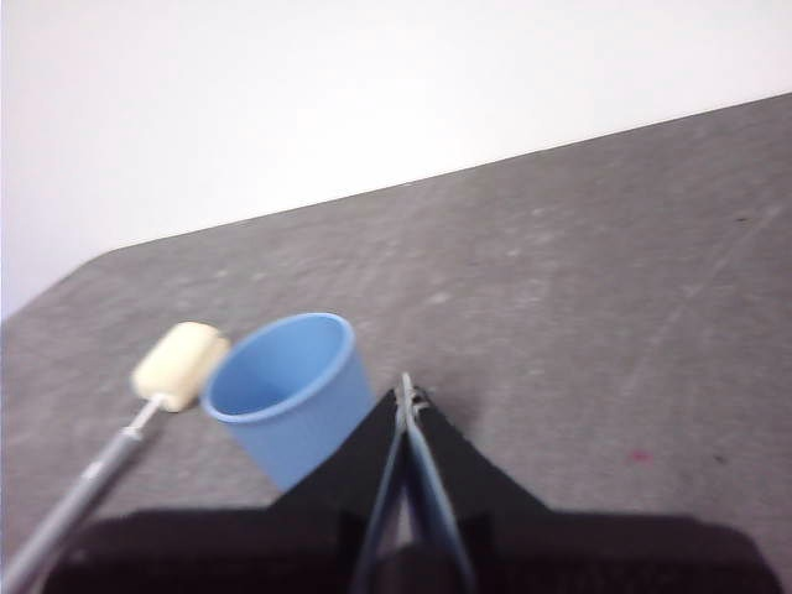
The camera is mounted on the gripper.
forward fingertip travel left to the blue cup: 10.2 centimeters
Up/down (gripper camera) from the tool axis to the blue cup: down
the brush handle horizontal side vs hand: left
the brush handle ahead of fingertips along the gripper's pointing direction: 19.2 centimeters
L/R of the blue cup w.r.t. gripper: left
